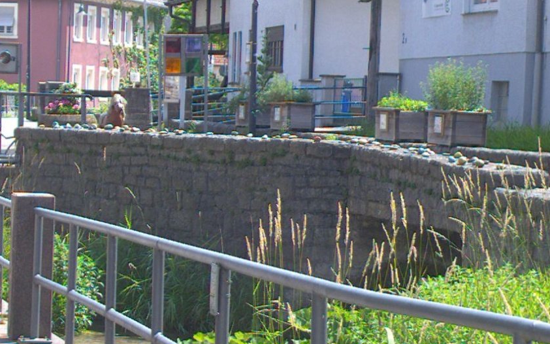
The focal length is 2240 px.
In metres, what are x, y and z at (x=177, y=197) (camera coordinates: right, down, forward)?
(-1.11, 0.29, 25.69)

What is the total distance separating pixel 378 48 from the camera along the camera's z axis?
54766 mm

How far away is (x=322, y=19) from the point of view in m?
54.6

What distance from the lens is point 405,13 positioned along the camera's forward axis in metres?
54.9

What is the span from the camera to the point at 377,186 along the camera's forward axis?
23.3 m

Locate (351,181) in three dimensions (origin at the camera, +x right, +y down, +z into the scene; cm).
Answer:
(81, 10, 2369)

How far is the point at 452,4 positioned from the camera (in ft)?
150

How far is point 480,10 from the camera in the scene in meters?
44.1

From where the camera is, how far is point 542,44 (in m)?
40.4

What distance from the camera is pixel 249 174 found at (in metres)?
24.8

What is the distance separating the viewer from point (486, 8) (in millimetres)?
43804

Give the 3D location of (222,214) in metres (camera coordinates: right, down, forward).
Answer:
(-0.59, 0.47, 25.05)
